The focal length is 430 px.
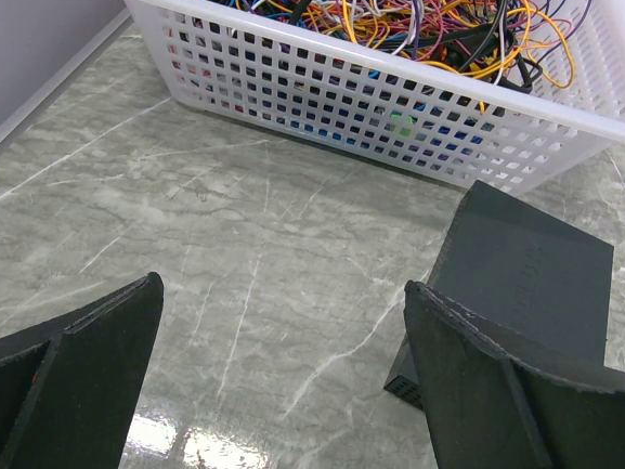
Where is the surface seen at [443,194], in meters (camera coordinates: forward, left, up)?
(0.319, -0.097, 0.030)

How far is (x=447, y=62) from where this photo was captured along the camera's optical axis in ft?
0.890

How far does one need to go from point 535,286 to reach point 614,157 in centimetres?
21.3

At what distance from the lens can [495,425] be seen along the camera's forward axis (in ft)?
0.266

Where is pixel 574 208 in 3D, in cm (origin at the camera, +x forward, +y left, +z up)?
(33.7, -20.5, 2.0)

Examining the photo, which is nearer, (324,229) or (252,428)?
(252,428)

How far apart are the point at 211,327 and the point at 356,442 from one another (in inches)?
3.77

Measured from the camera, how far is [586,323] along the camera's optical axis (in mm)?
246

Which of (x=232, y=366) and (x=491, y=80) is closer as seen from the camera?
(x=232, y=366)

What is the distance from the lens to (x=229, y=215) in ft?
0.903

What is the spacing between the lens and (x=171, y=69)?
284 mm

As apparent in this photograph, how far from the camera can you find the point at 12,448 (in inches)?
2.76

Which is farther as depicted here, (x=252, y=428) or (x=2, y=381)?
(x=252, y=428)

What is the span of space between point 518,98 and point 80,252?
25.4cm

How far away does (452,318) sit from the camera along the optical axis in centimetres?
10.6

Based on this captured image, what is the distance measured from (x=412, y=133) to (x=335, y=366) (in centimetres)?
15.4

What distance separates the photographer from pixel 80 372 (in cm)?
9.2

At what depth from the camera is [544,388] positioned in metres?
0.066

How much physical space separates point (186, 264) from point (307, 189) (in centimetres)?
10.0

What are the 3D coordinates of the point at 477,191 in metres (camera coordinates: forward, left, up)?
(0.292, -0.112, 0.029)

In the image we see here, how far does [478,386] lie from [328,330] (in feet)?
0.516

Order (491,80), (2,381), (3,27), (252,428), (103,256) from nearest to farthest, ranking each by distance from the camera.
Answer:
1. (2,381)
2. (252,428)
3. (103,256)
4. (491,80)
5. (3,27)

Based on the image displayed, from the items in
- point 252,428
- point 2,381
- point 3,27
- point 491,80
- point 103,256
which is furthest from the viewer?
point 3,27
